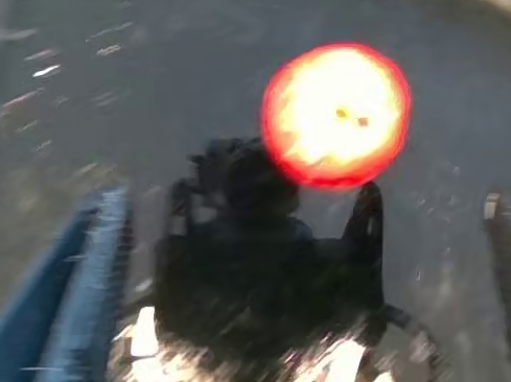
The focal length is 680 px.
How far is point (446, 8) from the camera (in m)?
0.187
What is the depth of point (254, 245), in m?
0.189
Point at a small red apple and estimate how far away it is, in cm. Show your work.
Location: (339, 93)
Edge pixels: (262, 116), (408, 116)
Size in the image = 408 − 262 = 146 px
Actual size ≈ 3.5 cm
Distance from the camera = focal length × actual size ÷ size in the image = 680 × 3.5 ÷ 146 = 16.3 cm
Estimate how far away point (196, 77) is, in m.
0.186
